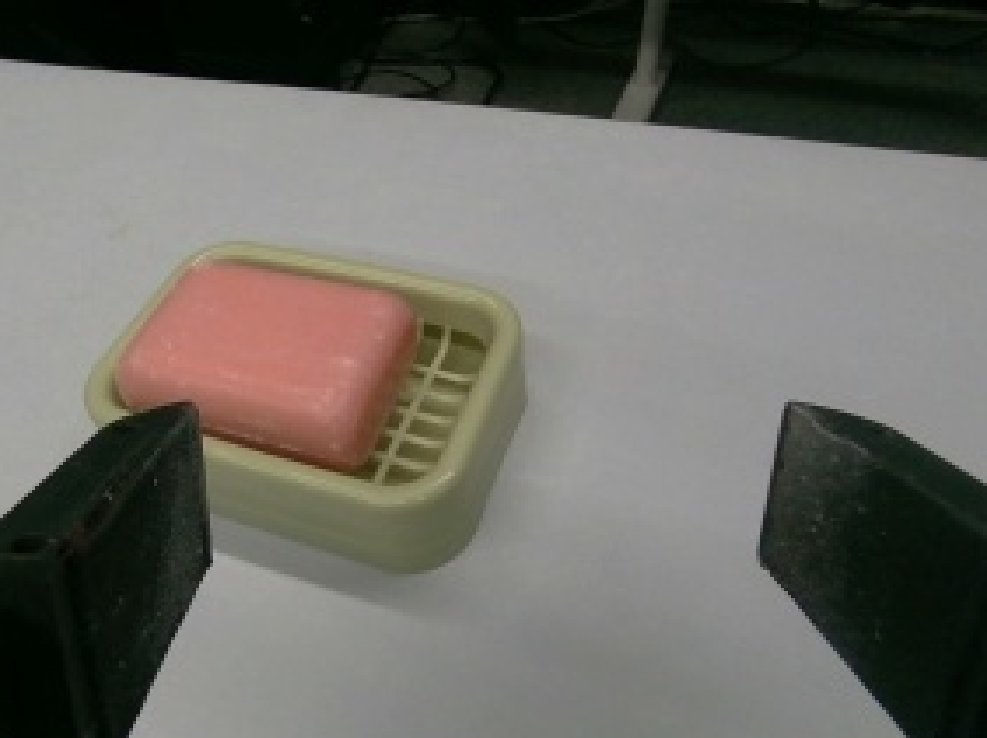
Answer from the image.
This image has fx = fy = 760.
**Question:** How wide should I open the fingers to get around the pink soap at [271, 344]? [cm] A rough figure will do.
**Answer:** around 5 cm

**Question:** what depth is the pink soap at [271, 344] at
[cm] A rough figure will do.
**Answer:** around 21 cm

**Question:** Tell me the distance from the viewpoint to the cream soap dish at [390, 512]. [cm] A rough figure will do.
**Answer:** around 20 cm

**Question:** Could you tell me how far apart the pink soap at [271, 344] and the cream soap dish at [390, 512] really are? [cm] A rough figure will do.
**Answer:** around 6 cm

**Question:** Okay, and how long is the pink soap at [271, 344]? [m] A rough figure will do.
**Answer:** around 0.08 m

